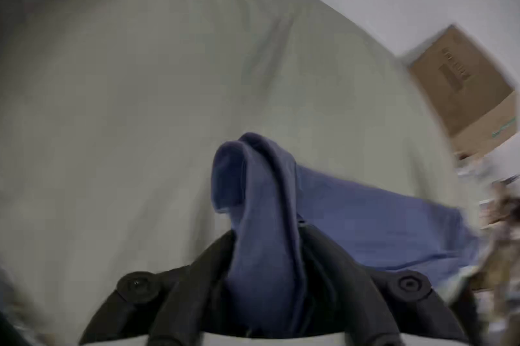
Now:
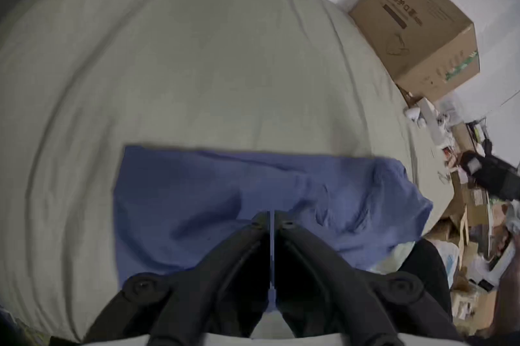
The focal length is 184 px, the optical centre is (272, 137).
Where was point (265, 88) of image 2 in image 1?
[387, 150]
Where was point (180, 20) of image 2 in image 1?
[323, 77]
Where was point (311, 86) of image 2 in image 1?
[407, 149]
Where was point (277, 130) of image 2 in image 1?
[397, 182]
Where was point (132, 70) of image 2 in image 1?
[309, 119]
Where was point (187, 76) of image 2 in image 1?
[347, 134]
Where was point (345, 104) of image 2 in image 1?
[424, 163]
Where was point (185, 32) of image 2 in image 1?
[331, 91]
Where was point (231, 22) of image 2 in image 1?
[354, 85]
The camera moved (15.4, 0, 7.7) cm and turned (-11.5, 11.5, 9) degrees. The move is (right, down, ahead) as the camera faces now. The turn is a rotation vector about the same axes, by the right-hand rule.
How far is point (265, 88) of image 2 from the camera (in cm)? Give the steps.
In image 1: (387, 150)
Lens distortion: too large to triangulate
Depth by eye ~ 25.1 cm
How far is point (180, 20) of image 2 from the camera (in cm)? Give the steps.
In image 1: (323, 77)
Lens distortion: too large to triangulate
Depth by eye ~ 23.1 cm
